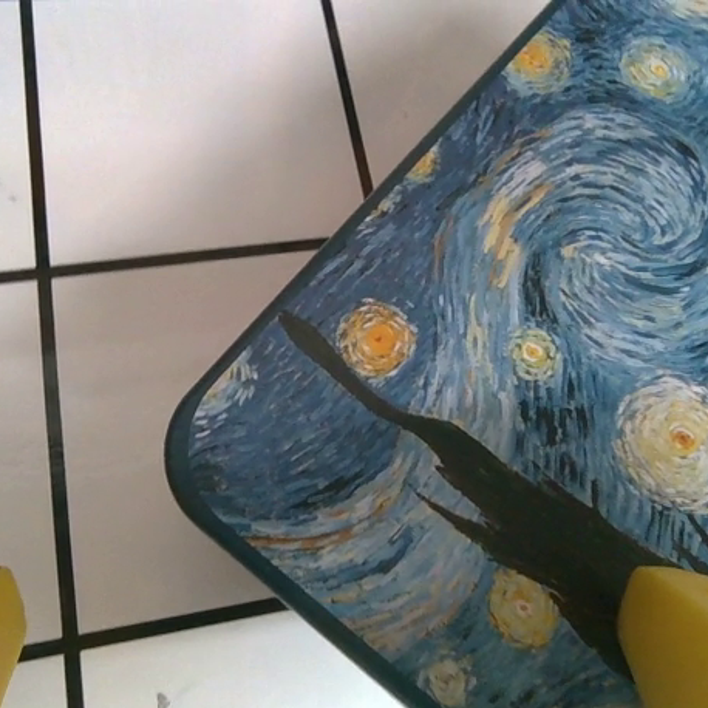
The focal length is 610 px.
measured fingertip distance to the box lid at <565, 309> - 66 mm.
